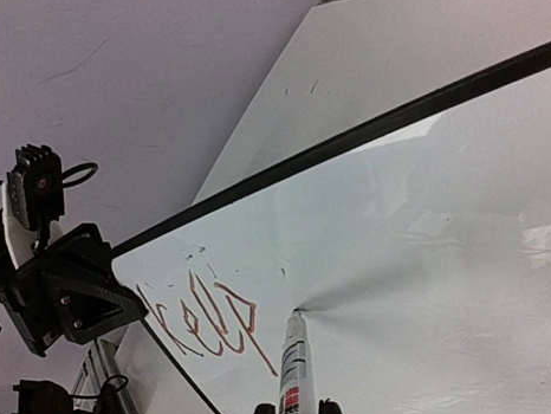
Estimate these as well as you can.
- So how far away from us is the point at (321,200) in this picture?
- 0.139 m
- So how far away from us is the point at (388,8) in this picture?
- 0.503 m
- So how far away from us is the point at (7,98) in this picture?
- 0.485 m
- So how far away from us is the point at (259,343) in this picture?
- 0.198 m
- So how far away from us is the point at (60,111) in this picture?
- 0.532 m
